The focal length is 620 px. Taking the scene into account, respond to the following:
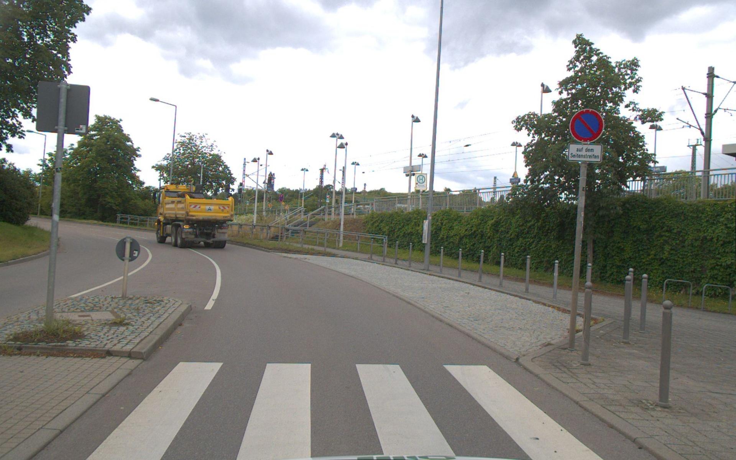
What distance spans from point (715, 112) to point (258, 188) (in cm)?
3107

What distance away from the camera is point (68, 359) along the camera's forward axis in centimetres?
682

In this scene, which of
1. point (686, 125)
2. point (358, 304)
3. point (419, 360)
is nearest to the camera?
point (419, 360)

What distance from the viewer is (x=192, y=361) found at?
7.09 meters

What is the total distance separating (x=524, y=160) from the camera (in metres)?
26.3

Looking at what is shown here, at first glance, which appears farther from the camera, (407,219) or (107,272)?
(407,219)

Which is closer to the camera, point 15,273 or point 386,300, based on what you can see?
point 386,300

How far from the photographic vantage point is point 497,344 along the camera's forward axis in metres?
8.16

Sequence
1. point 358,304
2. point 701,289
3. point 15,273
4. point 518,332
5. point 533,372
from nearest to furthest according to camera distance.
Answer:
point 533,372 → point 518,332 → point 358,304 → point 15,273 → point 701,289

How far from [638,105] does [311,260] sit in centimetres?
1429

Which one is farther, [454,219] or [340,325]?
[454,219]

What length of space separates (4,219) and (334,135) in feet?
70.8

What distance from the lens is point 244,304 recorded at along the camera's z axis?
39.2 ft

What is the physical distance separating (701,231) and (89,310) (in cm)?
2101

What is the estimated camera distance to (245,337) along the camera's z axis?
27.9ft

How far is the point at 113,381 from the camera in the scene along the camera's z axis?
608 centimetres

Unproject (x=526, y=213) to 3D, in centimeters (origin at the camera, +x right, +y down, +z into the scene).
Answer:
(637, -50, 2584)

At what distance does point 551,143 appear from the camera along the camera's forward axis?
2440 cm

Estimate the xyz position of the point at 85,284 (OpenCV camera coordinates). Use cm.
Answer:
(-681, 132, 1463)

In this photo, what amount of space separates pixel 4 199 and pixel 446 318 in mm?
32470

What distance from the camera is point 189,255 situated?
27.6 m

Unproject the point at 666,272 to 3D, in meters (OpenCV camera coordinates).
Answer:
(11.15, 1.69, 23.63)

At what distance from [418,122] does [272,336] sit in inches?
1239
